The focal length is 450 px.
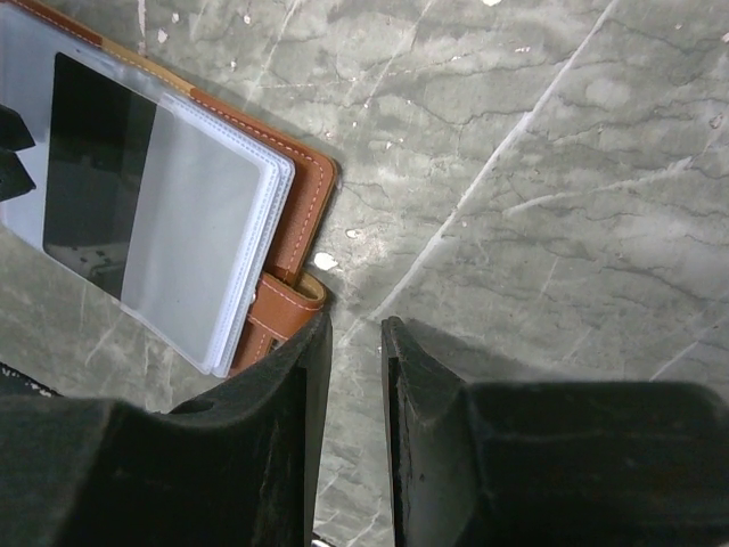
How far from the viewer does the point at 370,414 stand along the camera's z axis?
17.2 cm

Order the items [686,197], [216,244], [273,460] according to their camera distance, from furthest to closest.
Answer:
[216,244]
[686,197]
[273,460]

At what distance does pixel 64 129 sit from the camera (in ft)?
0.550

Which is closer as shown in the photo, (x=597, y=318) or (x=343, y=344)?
(x=597, y=318)

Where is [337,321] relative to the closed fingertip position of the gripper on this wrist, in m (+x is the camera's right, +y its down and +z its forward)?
(-0.010, 0.002, 0.015)

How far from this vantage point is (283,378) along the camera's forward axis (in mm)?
92

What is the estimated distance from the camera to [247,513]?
65 mm

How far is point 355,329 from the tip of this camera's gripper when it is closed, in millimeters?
14

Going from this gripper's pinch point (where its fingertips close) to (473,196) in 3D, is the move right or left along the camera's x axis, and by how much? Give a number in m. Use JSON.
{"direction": "right", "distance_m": 0.033}

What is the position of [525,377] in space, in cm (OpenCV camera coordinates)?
(4.9, 3.5, 14.5)

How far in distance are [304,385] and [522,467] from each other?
0.265 ft

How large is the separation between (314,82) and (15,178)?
9.6 cm

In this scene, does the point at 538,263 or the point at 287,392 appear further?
the point at 538,263

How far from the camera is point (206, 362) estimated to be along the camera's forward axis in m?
0.175

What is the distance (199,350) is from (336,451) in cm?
6.9

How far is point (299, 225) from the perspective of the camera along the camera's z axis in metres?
0.149

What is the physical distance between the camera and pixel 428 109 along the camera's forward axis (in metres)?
0.130

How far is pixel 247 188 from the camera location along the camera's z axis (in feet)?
0.478

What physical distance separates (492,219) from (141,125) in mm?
123

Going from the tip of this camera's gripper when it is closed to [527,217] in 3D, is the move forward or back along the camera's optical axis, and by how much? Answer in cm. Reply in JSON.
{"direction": "back", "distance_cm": 2.0}

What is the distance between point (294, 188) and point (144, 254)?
0.073 m

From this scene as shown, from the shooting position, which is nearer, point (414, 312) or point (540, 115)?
point (540, 115)

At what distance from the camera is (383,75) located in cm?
13.1

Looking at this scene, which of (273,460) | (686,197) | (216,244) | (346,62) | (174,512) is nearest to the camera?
(174,512)

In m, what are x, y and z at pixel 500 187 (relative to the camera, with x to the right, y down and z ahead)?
(0.037, -0.024, 0.129)

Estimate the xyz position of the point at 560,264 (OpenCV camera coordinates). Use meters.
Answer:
(0.055, -0.002, 0.130)

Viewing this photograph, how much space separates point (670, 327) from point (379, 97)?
4.18 inches
